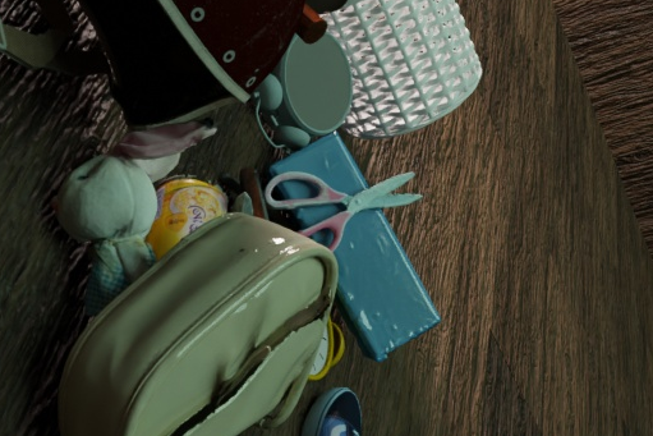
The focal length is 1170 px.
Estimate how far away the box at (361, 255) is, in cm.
125.9
